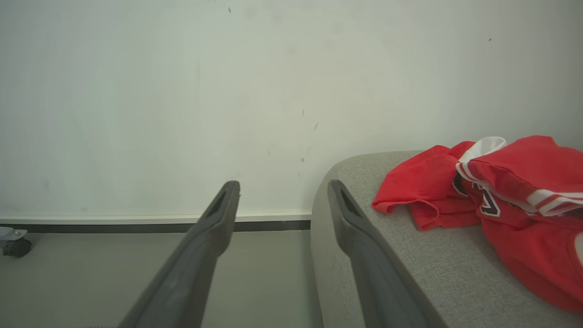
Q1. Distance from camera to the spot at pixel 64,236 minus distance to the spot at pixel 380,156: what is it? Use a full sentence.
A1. The spot at pixel 64,236 sits deeper in the scene than the spot at pixel 380,156, by 24.6 cm.

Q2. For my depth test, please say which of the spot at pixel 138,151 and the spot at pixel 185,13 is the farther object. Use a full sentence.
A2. Out of the spot at pixel 138,151 and the spot at pixel 185,13, the one further from the camera is the spot at pixel 138,151.

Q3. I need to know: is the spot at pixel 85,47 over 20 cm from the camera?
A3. yes

